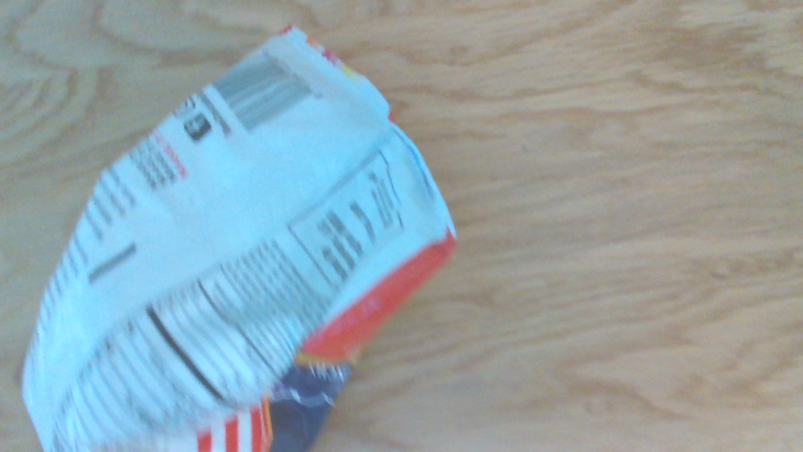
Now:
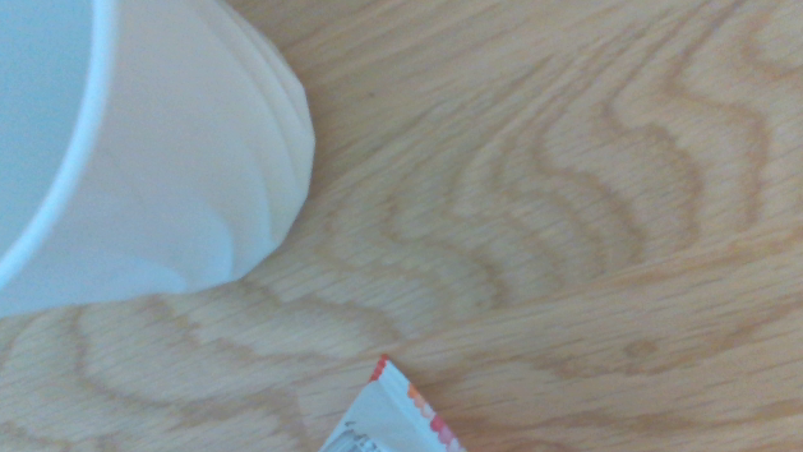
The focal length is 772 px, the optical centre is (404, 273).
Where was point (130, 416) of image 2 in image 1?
[125, 56]
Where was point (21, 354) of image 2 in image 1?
[51, 5]
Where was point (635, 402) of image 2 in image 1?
[449, 81]
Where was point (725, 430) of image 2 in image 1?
[495, 102]
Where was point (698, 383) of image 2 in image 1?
[487, 74]
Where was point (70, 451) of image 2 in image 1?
[77, 74]
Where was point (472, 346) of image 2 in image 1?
[362, 38]
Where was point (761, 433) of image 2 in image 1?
[514, 105]
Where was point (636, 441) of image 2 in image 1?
[445, 103]
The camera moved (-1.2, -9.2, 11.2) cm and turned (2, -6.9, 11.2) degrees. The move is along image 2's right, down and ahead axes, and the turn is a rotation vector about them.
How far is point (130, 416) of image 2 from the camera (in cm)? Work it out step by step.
In image 1: (125, 56)
Lens distortion: small
Corrected for the turn = (125, 56) rotated by (-2, 6.9, -11.2) degrees = (195, 139)
Shift in y = 139 − 416 = -277 px
Pixels from centre = 139 − 273 = -134 px
Depth = (focal length × move down − pixels from centre × move ahead) / shift = (772 × (-9.2) − (-134) × 11.2) / (-277) = (-7102.4 − (-1500.8)) / (-277) = -5601.6 / (-277) = 20.2 cm
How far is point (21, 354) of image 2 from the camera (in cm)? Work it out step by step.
In image 1: (51, 5)
Lens distortion: small
Corrected for the turn = (51, 5) rotated by (-2, 6.9, -11.2) degrees = (121, 107)
Shift in y = 107 − 354 = -247 px
Pixels from centre = 107 − 273 = -166 px
Depth = (focal length × move down − pixels from centre × move ahead) / shift = (772 × (-9.2) − (-166) × 11.2) / (-247) = (-7102.4 − (-1859.2)) / (-247) = -5243.2 / (-247) = 21.2 cm
